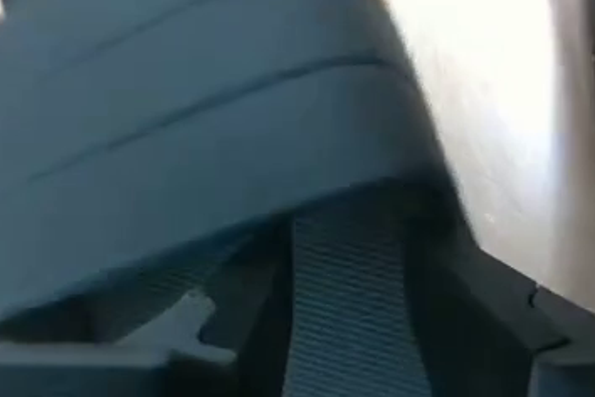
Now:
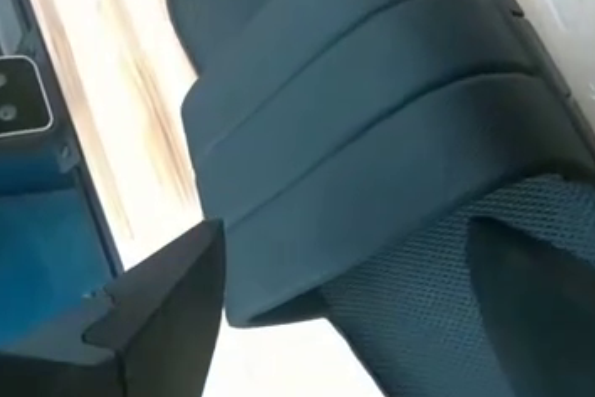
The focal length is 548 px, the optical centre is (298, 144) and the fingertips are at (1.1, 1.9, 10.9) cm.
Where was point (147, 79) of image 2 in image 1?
out of view
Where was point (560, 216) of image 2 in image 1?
[377, 260]
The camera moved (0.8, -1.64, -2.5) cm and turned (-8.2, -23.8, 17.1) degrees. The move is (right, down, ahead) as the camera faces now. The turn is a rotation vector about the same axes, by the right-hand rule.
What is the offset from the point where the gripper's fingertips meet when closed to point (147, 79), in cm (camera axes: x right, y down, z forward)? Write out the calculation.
In image 1: out of view, so can't triangulate
Estimated depth ≈ 24.3 cm
Right of the camera = (x - centre x) * depth / focal length = (147 - 298) * 24.3 / 548 = -6.7 cm
Down from the camera = (y - centre y) * depth / focal length = (79 - 144) * 24.3 / 548 = -2.9 cm
Offset = (right, down, depth) - fingertips = (-6.7, -2.9, 24.3) - (1.1, 1.9, 10.9) = (-7.8, -4.8, 13.4) cm
Would closing now pinch that exact spot? no
